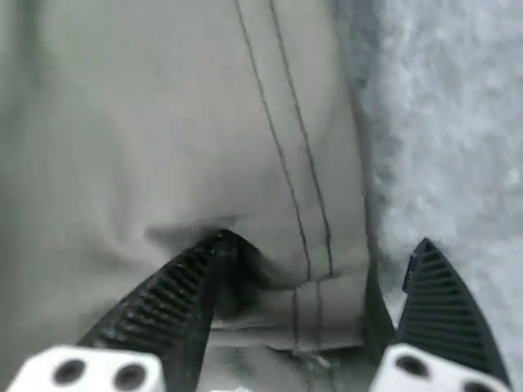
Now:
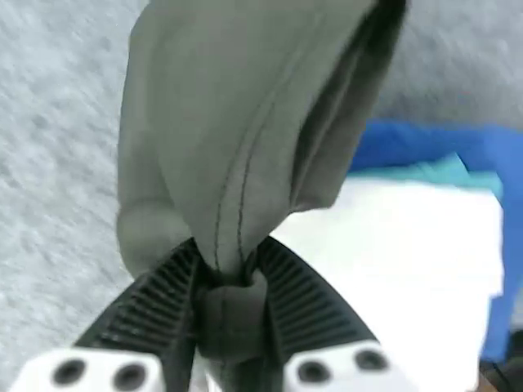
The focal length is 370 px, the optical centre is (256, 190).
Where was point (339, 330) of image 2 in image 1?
on the gripper
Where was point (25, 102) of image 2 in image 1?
out of view
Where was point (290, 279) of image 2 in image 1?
on the gripper
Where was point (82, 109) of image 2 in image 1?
out of view
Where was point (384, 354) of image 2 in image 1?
on the gripper
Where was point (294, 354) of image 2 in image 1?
on the gripper
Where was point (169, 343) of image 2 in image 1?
on the gripper
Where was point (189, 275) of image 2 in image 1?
on the gripper
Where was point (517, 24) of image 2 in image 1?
out of view
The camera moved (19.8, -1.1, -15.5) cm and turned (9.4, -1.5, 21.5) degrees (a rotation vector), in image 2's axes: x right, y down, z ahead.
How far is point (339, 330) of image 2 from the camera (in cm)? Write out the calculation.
Match in image 1: it moves with the camera, so can't triangulate
Depth ≈ 8.6 cm
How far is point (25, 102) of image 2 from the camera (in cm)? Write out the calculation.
Match in image 1: out of view, so can't triangulate
Depth ≈ 24.8 cm
